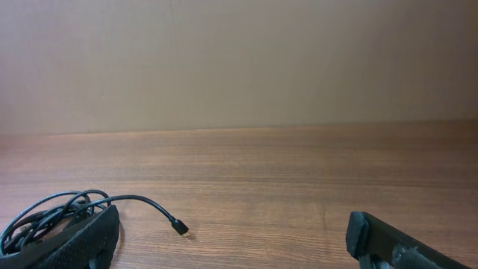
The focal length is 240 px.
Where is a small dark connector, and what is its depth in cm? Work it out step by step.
Position in the image: (178, 225)
Edge pixels: (173, 220), (188, 235)
Apparent span = sqrt((188 - 173)^2 + (235 - 220)^2) = 21 px
Actual span ≈ 2.8 cm
Depth = focal length * actual span / apparent span = 240 * 2.8 / 21 = 32.0 cm
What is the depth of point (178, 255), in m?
0.302
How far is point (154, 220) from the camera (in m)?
0.364
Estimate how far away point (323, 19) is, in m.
0.516
